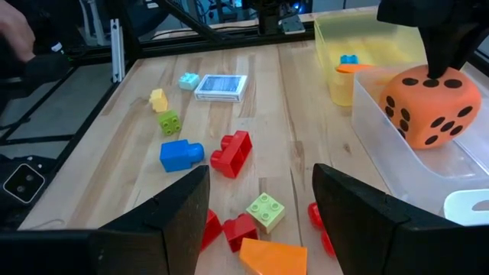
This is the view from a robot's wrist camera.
For someone standing across from the camera and looking straight back at it, is the orange dotted die seen at (430, 107) to the left or right of the light green block seen at (265, 209)? -> left
If you cut the photo vertically between the light green block seen at (265, 209) and the orange dotted die seen at (430, 107), would the orange dotted die seen at (430, 107) be on the right-hand piece? -> yes
If the photo is rotated 90 degrees clockwise, which ends up farther right: the light green block seen at (265, 209) or the orange block seen at (269, 258)? -> the light green block
